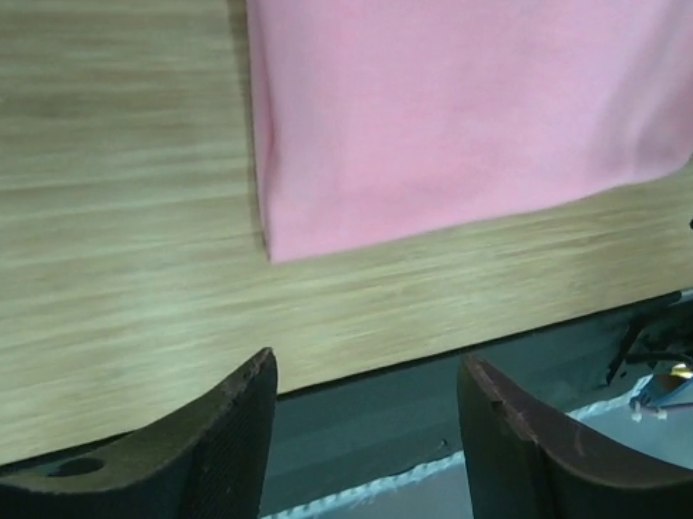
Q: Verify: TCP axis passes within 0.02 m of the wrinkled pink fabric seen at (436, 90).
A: no
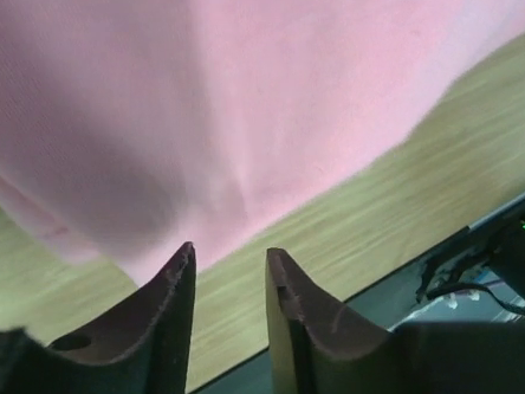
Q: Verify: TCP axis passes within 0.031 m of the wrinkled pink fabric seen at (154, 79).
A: no
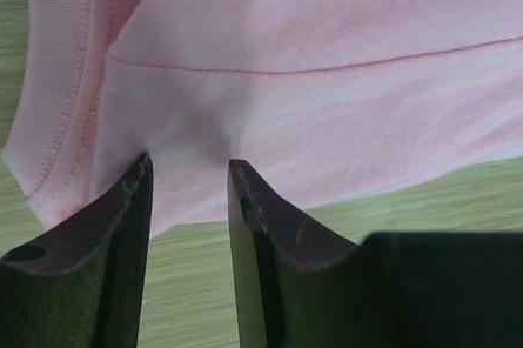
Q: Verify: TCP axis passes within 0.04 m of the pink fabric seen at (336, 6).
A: no
